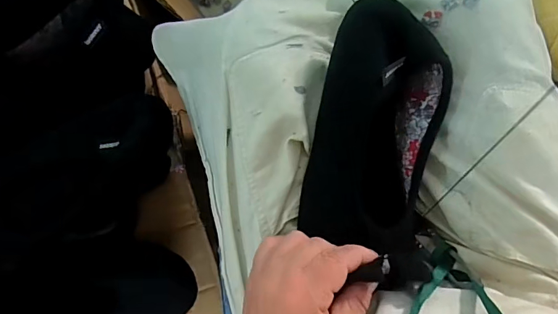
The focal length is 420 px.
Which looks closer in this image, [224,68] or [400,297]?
[400,297]

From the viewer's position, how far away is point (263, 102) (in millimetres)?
329

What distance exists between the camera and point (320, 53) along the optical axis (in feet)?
1.171

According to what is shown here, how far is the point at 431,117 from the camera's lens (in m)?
0.328

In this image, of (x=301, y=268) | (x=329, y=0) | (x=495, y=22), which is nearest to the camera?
(x=301, y=268)

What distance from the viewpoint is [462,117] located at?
0.326 m

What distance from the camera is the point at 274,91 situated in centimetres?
32.8

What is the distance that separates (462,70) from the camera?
321 mm

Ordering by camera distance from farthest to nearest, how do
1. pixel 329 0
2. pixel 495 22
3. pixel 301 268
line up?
pixel 329 0 > pixel 495 22 > pixel 301 268

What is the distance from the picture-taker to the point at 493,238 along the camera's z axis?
0.326m

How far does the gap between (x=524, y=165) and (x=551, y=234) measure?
5.9cm

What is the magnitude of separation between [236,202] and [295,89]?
4.17 inches

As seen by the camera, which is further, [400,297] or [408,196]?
[408,196]

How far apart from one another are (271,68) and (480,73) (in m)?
0.161

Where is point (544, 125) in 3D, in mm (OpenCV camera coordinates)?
(203, -24, 311)

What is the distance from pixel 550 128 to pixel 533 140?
18mm

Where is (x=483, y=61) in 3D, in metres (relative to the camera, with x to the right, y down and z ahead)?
(0.157, -0.073, 0.315)

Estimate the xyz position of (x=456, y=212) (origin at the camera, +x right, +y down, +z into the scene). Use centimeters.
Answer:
(14.7, 4.6, 34.0)

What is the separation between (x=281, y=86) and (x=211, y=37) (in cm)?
7.6

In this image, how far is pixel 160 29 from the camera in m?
0.413

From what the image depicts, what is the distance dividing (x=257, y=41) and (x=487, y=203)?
8.90 inches

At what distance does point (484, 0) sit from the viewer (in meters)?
0.309

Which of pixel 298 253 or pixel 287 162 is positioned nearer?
pixel 298 253
